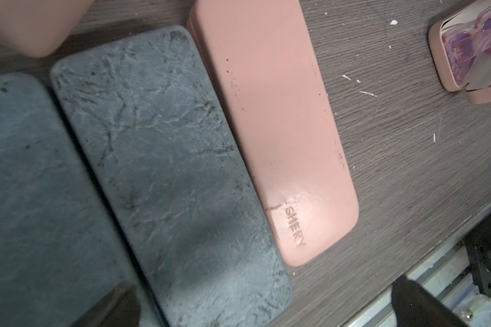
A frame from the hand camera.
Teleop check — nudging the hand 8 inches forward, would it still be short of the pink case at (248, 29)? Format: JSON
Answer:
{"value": false}
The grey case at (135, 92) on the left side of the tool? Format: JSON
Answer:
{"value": true}
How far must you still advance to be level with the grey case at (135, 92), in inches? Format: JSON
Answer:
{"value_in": 2.3}
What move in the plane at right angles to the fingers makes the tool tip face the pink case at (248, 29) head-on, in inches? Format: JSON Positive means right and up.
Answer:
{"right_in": -0.3, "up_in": 2.9}
